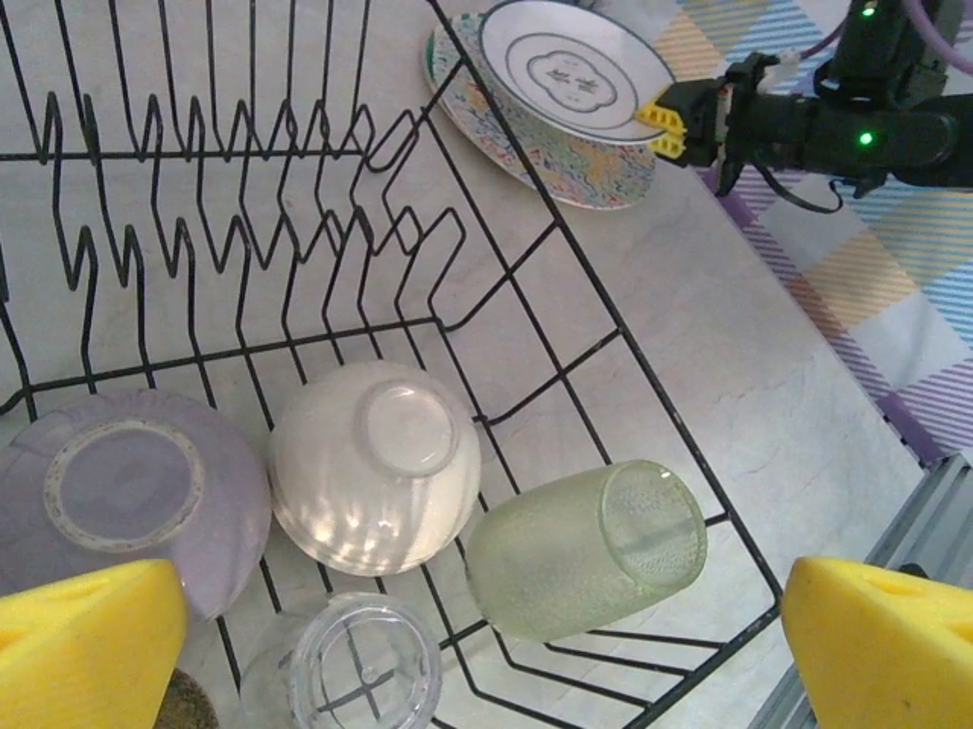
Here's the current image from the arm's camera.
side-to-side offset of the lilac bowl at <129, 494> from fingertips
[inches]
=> Roughly 5.0 in to the left for the lilac bowl at <129, 494>.
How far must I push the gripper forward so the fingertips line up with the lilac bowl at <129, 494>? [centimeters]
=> Estimated 10.6 cm.
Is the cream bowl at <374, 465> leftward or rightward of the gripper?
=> My answer: left.
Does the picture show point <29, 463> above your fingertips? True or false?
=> True.
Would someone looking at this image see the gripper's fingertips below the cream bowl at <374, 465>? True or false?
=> True.
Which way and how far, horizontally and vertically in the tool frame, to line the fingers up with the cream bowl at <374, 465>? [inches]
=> To center the cream bowl at <374, 465> on the tool axis, the gripper moves 1.8 in to the left and 3.3 in down.
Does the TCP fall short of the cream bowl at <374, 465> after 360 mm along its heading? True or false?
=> False.
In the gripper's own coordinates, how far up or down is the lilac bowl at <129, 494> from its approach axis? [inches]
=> The gripper's vertical error to the lilac bowl at <129, 494>, expressed in its own frame, is 2.5 in down.
